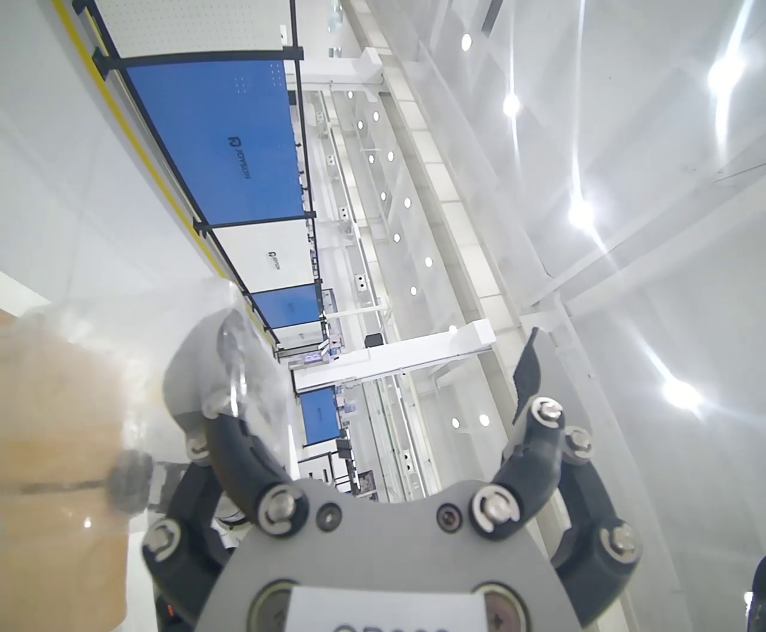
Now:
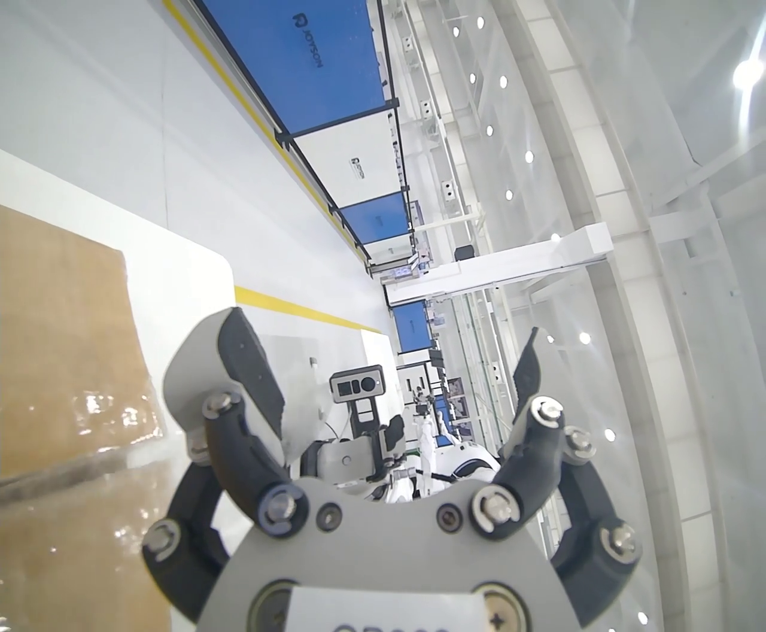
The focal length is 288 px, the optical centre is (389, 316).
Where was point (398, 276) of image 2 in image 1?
[308, 362]
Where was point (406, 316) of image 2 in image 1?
[313, 403]
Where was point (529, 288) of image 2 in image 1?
[435, 374]
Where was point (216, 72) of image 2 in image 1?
[146, 165]
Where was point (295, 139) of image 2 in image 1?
[214, 229]
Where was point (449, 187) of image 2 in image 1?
[361, 279]
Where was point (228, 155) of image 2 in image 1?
[144, 239]
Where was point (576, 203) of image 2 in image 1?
[465, 302]
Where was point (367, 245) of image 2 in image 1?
[277, 330]
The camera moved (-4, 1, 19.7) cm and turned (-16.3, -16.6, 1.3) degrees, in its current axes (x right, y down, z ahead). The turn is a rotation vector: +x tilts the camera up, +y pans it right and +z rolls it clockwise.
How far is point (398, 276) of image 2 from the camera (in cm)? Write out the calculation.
Match in image 1: (308, 362)
Lens distortion: small
Corrected for the turn = (308, 362) rotated by (16.3, 16.6, -1.3) degrees = (394, 280)
Disparity in x = 394 - 398 = -4 px, too small to triangulate
Estimated depth ~ 615.4 cm
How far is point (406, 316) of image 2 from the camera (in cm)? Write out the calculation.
Match in image 1: (313, 403)
Lens distortion: small
Corrected for the turn = (313, 403) rotated by (16.3, 16.6, -1.3) degrees = (401, 317)
Disparity in x = 401 - 406 = -5 px, too small to triangulate
Estimated depth ~ 671.8 cm
